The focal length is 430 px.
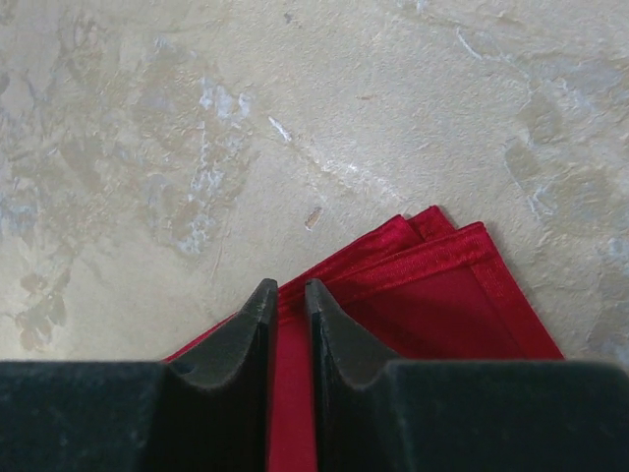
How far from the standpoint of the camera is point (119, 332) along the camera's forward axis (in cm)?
21.2

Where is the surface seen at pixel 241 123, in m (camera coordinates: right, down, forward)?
(-0.029, -0.044, 0.167)

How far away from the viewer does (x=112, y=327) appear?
8.41 inches

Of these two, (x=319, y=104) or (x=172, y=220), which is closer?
(x=319, y=104)

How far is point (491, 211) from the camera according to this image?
0.128m

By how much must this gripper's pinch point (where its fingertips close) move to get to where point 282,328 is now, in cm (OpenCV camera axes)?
(-0.4, 1.8, 1.2)

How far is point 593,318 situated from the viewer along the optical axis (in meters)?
0.118

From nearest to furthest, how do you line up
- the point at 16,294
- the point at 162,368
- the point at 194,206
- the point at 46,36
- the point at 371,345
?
the point at 162,368 < the point at 371,345 < the point at 194,206 < the point at 46,36 < the point at 16,294

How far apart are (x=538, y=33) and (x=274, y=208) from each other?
0.323 feet

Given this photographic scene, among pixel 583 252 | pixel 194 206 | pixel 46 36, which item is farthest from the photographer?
pixel 46 36

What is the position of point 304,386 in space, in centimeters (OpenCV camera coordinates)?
(-0.4, 5.7, 15.9)

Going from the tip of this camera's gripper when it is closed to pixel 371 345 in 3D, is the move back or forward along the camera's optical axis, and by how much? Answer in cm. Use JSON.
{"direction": "back", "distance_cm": 6.1}

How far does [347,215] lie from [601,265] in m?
0.074

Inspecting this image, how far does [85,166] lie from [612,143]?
21.9cm

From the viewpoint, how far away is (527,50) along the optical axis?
0.395 feet

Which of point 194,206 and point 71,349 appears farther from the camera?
point 71,349

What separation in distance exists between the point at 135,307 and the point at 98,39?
13.1cm

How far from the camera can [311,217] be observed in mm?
155

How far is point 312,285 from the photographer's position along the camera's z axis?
0.135m

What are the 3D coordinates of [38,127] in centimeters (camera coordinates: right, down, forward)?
(-15.4, -6.1, 23.0)

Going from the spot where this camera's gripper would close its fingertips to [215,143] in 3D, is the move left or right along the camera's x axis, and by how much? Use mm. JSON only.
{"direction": "left", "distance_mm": 32}

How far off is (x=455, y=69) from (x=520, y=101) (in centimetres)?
2.1

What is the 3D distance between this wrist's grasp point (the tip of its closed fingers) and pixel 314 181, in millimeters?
38

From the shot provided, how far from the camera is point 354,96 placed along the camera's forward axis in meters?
0.145

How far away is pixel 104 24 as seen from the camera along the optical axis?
198mm

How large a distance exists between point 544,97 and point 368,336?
0.272ft

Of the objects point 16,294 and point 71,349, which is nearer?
point 71,349
